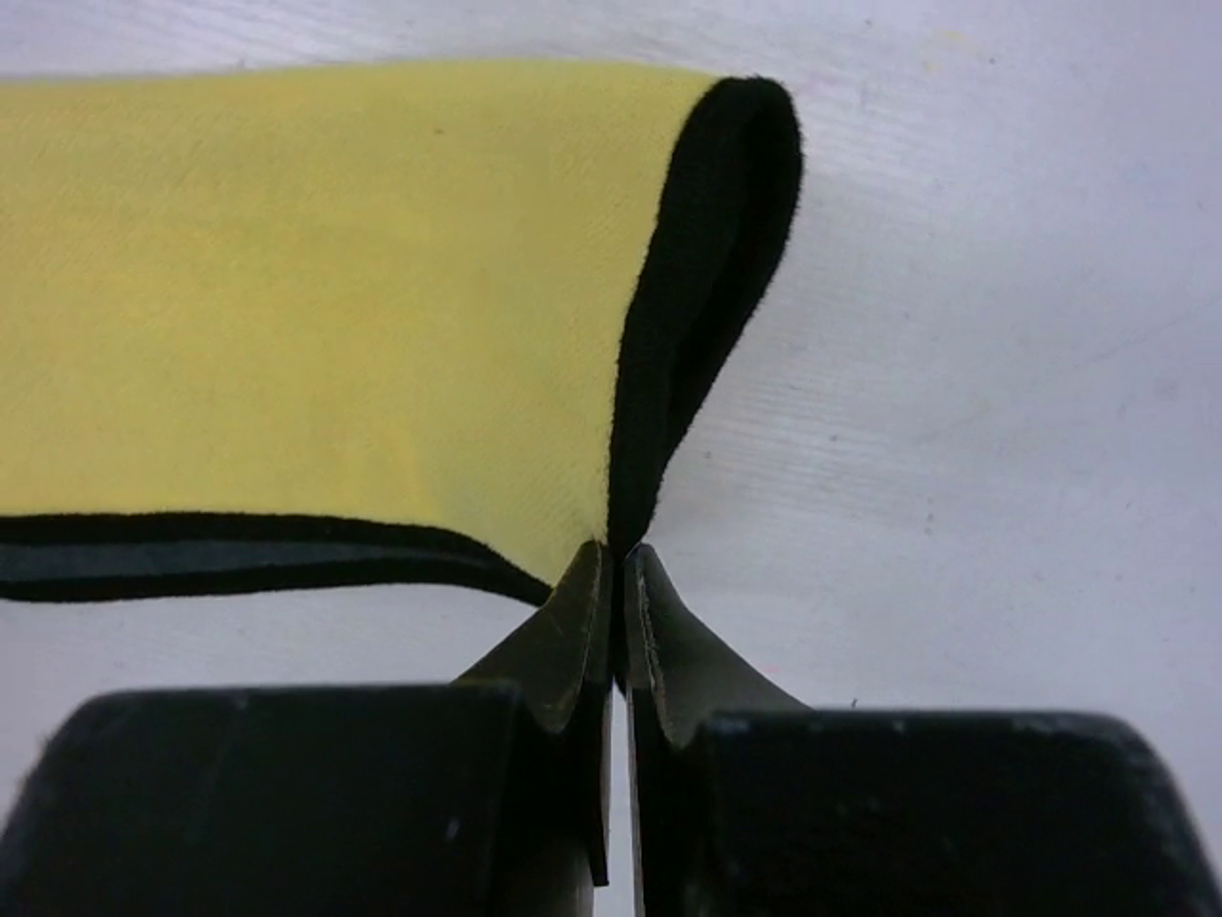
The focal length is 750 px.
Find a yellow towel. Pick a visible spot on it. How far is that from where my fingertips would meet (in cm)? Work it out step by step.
Where the fingertips would meet: at (619, 561), depth ≈ 14.9 cm
Yellow towel: at (375, 323), depth ≈ 22.2 cm
Forward = object depth − fingertip depth = 22.2 − 14.9 = 7.3 cm
Right of the fingertips ≈ -7.3 cm
Down from the fingertips ≈ -6.1 cm
Distance = √(forward² + right² + down²) = √(7.3² + (-7.3)² + (-6.1)²) = 12.0 cm
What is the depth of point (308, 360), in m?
0.226
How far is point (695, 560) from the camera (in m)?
0.254
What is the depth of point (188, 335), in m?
0.223
